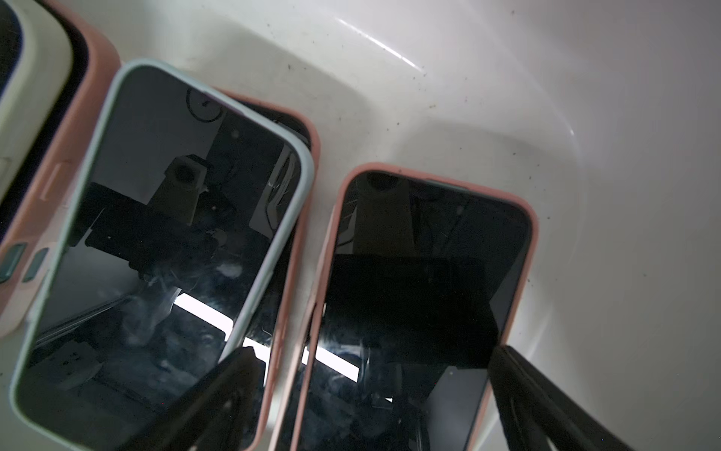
Pointing the fingers straight at the pink-cased phone @ column 71, row 143 calls for a shift of 11 cm to the left and 7 cm up.
The gap between the jaw tips and the pink phone @ column 406, row 392 is about 2 cm.
The approach-axis offset between the TCP and the pink-cased phone @ column 71, row 143 is 3 cm.
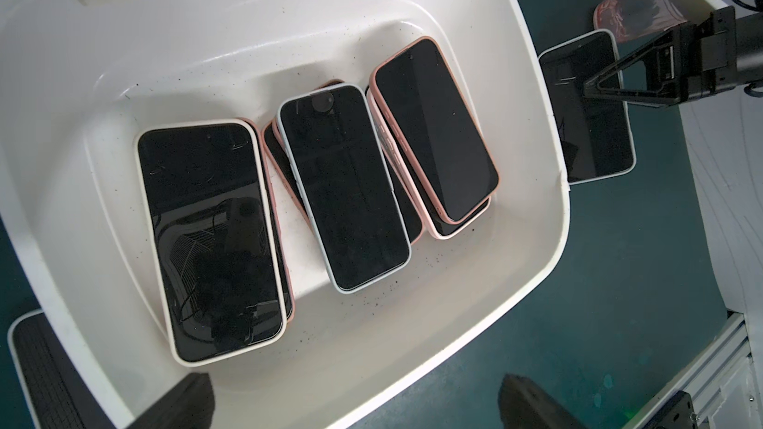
Pointing the fingers straight at the pink-cased phone @ column 372, row 81 calls for a shift of 1 cm to the right and 7 cm up.
The approach-axis offset between the TCP and the pink-cased phone @ column 372, row 81 is 21 cm.
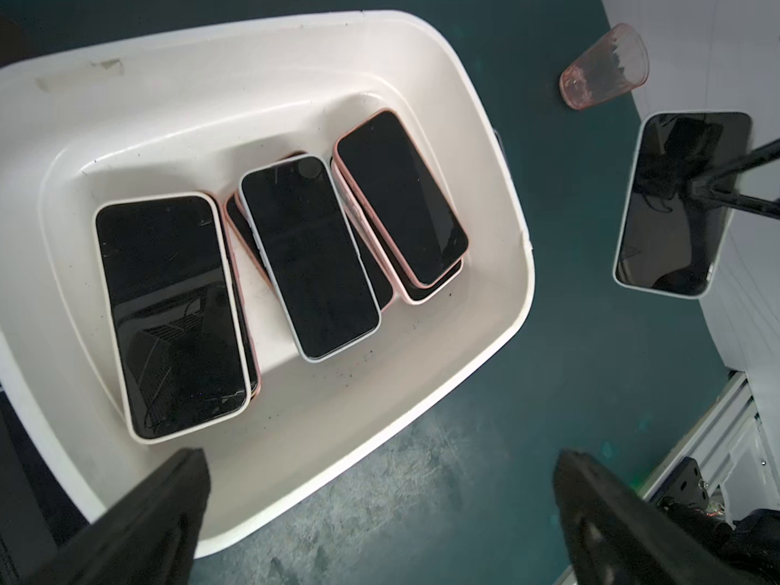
Pointing the fingers straight at the pink-cased phone @ column 346, row 176 calls for a shift of 3 cm to the left and 1 cm up.
The approach-axis offset between the TCP and the pink-cased phone @ column 346, row 176 is 25 cm.
